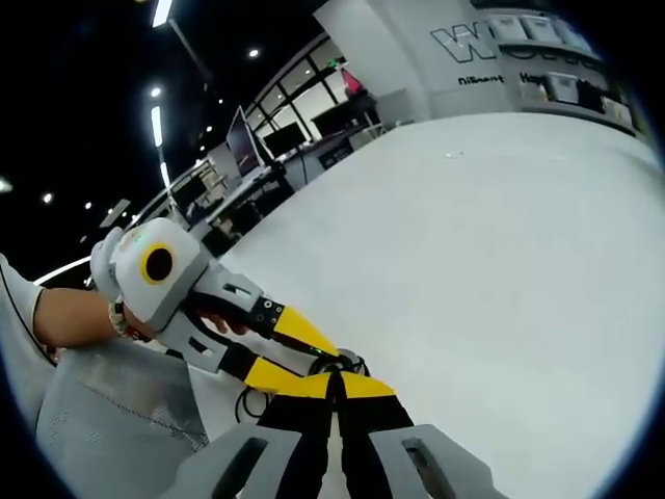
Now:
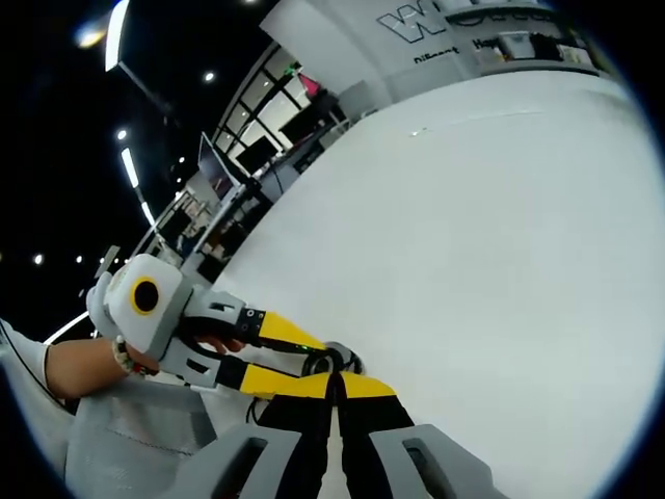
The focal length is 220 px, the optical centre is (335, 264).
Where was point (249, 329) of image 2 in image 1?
[265, 320]
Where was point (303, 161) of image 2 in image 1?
[329, 156]
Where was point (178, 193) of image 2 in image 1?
[198, 161]
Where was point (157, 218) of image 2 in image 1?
[173, 181]
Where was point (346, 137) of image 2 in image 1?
[378, 142]
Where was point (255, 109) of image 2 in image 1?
[291, 94]
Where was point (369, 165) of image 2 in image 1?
[400, 176]
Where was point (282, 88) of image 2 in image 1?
[322, 80]
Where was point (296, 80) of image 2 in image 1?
[338, 74]
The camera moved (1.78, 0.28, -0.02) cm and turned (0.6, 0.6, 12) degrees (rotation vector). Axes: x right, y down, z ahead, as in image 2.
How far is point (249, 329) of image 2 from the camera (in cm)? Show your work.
In image 1: (265, 320)
Lens distortion: too large to triangulate
Depth ≈ 14.2 cm
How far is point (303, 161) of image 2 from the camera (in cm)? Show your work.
In image 1: (329, 156)
Lens distortion: too large to triangulate
Depth ≈ 202.8 cm
